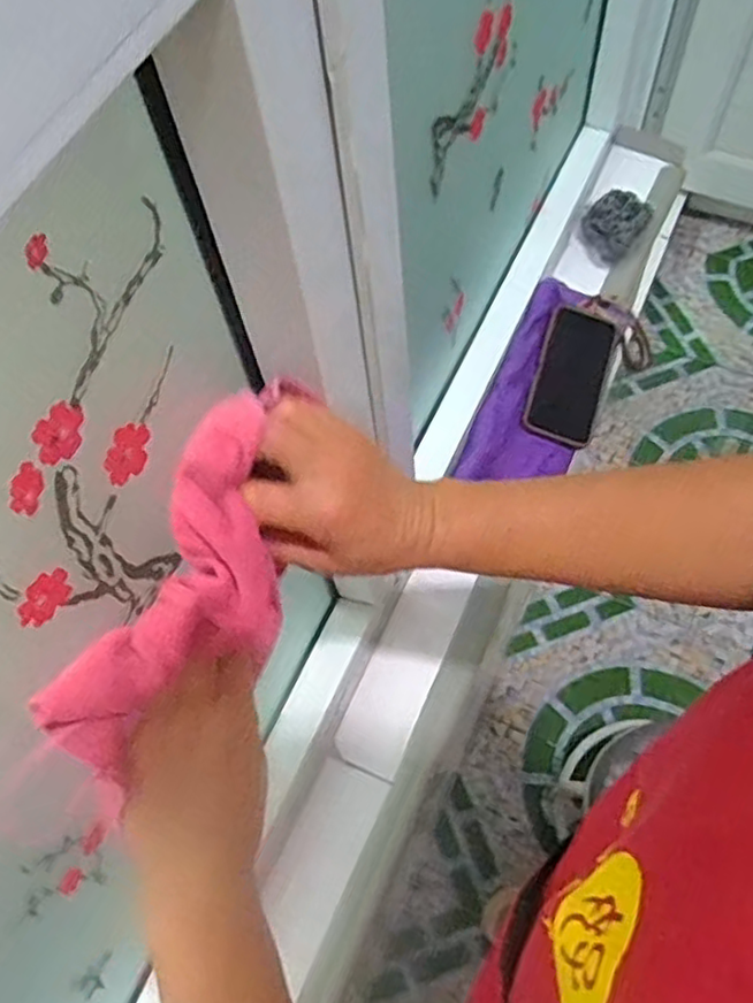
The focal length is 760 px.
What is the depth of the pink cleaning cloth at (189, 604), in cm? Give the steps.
Edges: (308, 392), (85, 765)
True span parallel to the image plane ≈ 21.4 cm
Span in pixels = √((308 - 85)² + (765 - 392)²) = 435 px
Depth = focal length × true span / span in pixels = 760 × 21.4 / 435 = 37.4 cm
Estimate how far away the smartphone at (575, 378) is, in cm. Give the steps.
Edges: (588, 312), (553, 441)
True span parallel to the image plane ≈ 15.5 cm
Span in pixels = √((588 - 553)² + (441 - 312)²) = 134 px
Depth = focal length × true span / span in pixels = 760 × 15.5 / 134 = 87.9 cm
